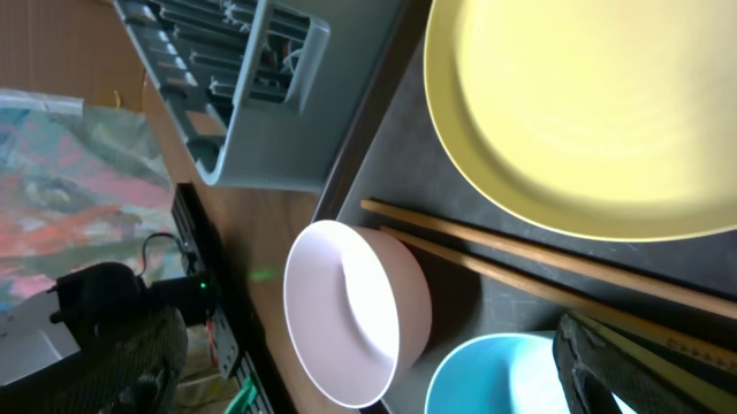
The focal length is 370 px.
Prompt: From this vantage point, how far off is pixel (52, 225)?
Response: About 90.4 centimeters.

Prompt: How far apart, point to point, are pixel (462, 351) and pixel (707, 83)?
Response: About 14.5 centimeters.

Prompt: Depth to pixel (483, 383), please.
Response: About 19.6 centimeters.

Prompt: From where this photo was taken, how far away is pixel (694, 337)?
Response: About 14.5 centimeters.

